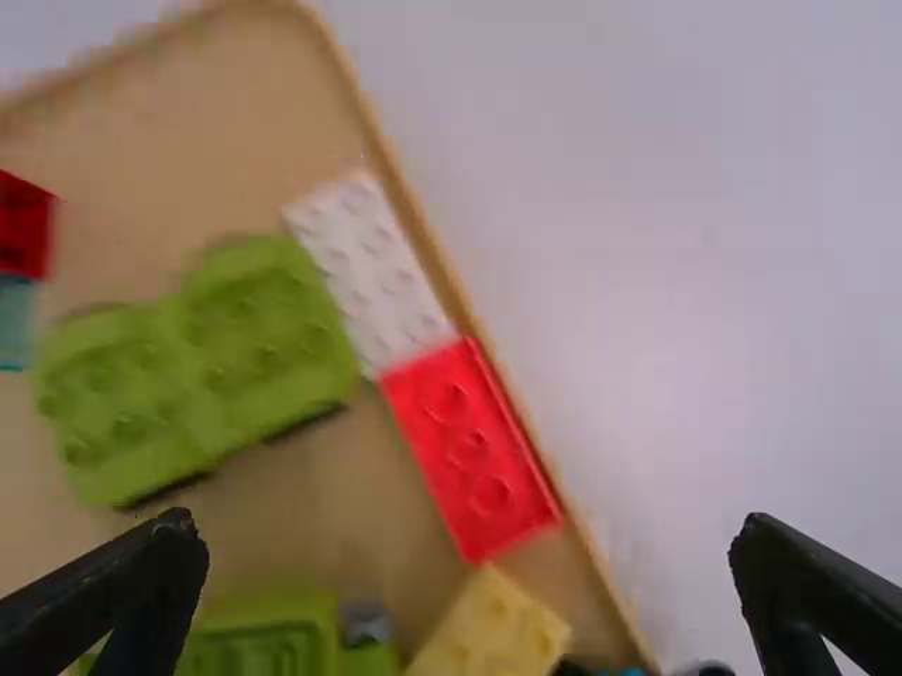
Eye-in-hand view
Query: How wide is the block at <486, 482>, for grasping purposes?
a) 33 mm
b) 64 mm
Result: a
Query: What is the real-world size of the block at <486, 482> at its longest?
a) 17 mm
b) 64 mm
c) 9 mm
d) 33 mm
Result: b
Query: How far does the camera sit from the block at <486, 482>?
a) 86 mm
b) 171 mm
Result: b
